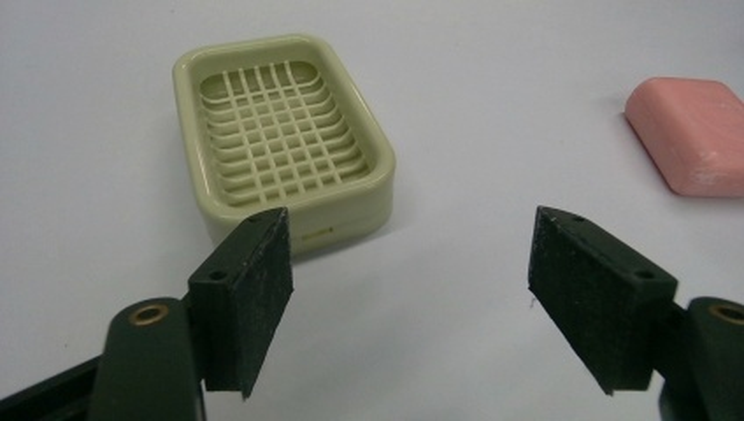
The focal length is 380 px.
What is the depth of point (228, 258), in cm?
7.6
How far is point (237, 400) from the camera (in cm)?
13.6
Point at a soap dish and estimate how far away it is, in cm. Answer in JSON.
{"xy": [285, 141], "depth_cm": 19.0}
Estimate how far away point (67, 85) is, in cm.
22.8
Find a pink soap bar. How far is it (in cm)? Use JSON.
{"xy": [683, 111], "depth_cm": 21.1}
